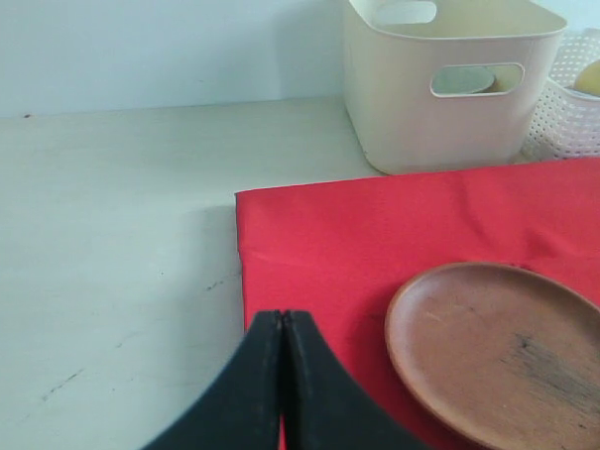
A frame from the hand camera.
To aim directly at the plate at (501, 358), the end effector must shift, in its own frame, down.
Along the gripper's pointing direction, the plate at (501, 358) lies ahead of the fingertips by 14 centimetres.
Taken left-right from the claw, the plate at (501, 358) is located 13 centimetres to the right.
